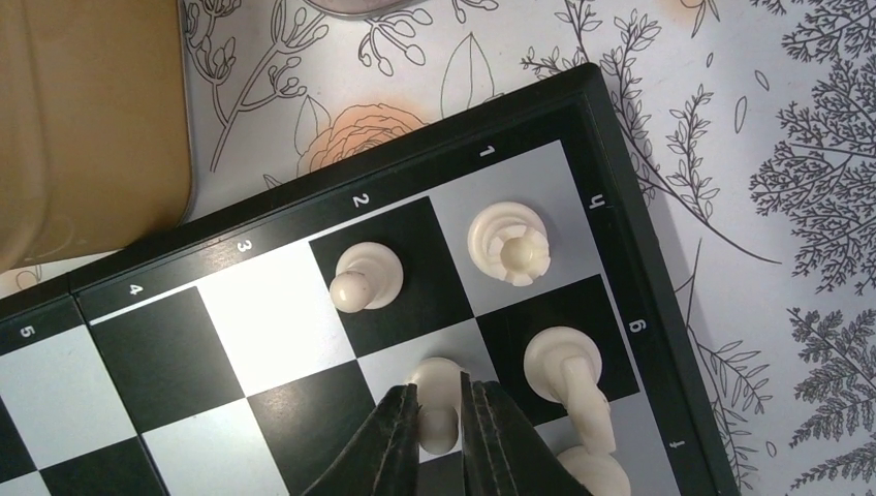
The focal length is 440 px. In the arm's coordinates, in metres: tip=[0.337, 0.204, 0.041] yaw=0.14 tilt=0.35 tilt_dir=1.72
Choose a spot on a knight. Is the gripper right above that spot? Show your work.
Knight: pixel (571, 377)
Going straight down, the gripper lands at: (448, 408)
Offset right in the picture ~ 0.023 m
Offset up in the picture ~ 0.012 m
Picture right, in the arm's axes = (cos(yaw), sin(yaw)) = (cos(0.14), sin(0.14)) = (0.990, 0.140)
Picture up, in the arm's axes = (-sin(yaw), cos(yaw)) = (-0.140, 0.990)
Move = offset right * picture right + offset up * picture up = 0.023 * (0.990, 0.140) + 0.012 * (-0.140, 0.990) = (0.021, 0.015) m
New position = tip + move = (0.337, 0.204) + (0.021, 0.015) = (0.358, 0.219) m
Distance to move = sqrt(0.021**2 + 0.015**2) = 0.026 m
Lined up (within 0.02 m)? 0.026 >= 0.02, so no
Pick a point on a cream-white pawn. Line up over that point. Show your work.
Cream-white pawn: pixel (436, 370)
Going straight down, the gripper lands at: (448, 408)
Offset right in the picture ~ -0.003 m
Offset up in the picture ~ 0.005 m
Picture right, in the arm's axes = (cos(yaw), sin(yaw)) = (cos(0.14), sin(0.14)) = (0.990, 0.140)
Picture up, in the arm's axes = (-sin(yaw), cos(yaw)) = (-0.140, 0.990)
Move = offset right * picture right + offset up * picture up = -0.003 * (0.990, 0.140) + 0.005 * (-0.140, 0.990) = (-0.004, 0.005) m
New position = tip + move = (0.337, 0.204) + (-0.004, 0.005) = (0.333, 0.209) m
Distance to move = sqrt((-0.004)**2 + 0.005**2) = 0.006 m
Lined up before the move (within 0.02 m)? 0.006 < 0.02, so yes
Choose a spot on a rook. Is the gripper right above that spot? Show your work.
Rook: pixel (507, 242)
Going straight down, the gripper lands at: (448, 408)
Offset right in the picture ~ 0.011 m
Offset up in the picture ~ 0.038 m
Picture right, in the arm's axes = (cos(yaw), sin(yaw)) = (cos(0.14), sin(0.14)) = (0.990, 0.140)
Picture up, in the arm's axes = (-sin(yaw), cos(yaw)) = (-0.140, 0.990)
Move = offset right * picture right + offset up * picture up = 0.011 * (0.990, 0.140) + 0.038 * (-0.140, 0.990) = (0.006, 0.039) m
New position = tip + move = (0.337, 0.204) + (0.006, 0.039) = (0.343, 0.243) m
Distance to move = sqrt(0.006**2 + 0.039**2) = 0.039 m
Lined up (within 0.02 m)? 0.039 >= 0.02, so no
